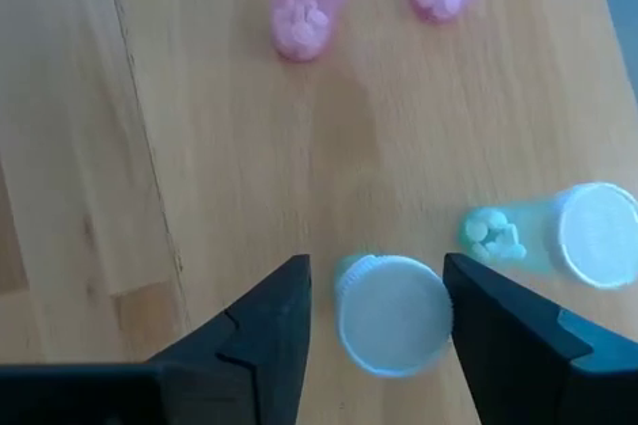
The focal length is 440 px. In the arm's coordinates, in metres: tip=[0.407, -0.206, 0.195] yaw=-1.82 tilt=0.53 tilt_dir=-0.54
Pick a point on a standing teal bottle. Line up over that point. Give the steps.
Standing teal bottle: pixel (392, 317)
Spot straight below the gripper: (385, 271)
Error right in the image ≈ -0.002 m
Error up in the image ≈ -0.010 m
Image right, in the arm's axes = (cos(yaw), sin(yaw)) = (cos(-1.82), sin(-1.82)) = (-0.247, -0.969)
Image up, in the arm's axes = (-sin(yaw), cos(yaw)) = (0.969, -0.247)
Move = error right × image right + error up × image up = -0.002 × (-0.247, -0.969) + (-0.010) × (0.969, -0.247) = (-0.009, 0.004) m
New position = tip + move = (0.407, -0.206) + (-0.009, 0.004) = (0.398, -0.202) m
Length of the move = √((-0.009)² + 0.004²) = 0.010 m
Lined up already (within 0.02 m)? 0.010 < 0.02, so yes
